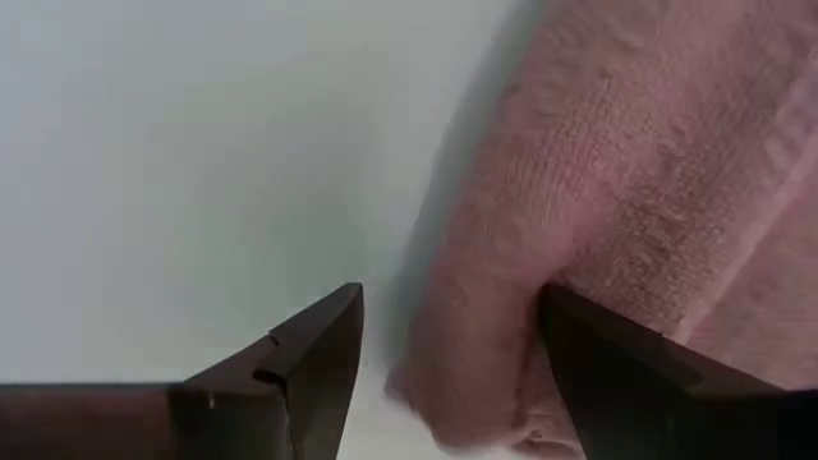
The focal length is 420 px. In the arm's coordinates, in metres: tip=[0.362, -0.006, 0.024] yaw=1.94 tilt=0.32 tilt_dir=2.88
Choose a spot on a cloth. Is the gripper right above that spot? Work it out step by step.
Cloth: pixel (640, 193)
Spot straight below the gripper: (450, 302)
Error right in the picture ≈ 0.047 m
Error up in the picture ≈ 0.029 m
Picture right, in the arm's axes = (cos(yaw), sin(yaw)) = (cos(1.94), sin(1.94)) = (-0.361, 0.933)
Picture up, in the arm's axes = (-sin(yaw), cos(yaw)) = (-0.933, -0.361)
Move = error right × picture right + error up × picture up = 0.047 × (-0.361, 0.933) + 0.029 × (-0.933, -0.361) = (-0.044, 0.033) m
New position = tip + move = (0.362, -0.006) + (-0.044, 0.033) = (0.318, 0.027) m
Length of the move = √((-0.044)² + 0.033²) = 0.055 m
Lined up (within 0.02 m)? 0.055 ≥ 0.02, so no
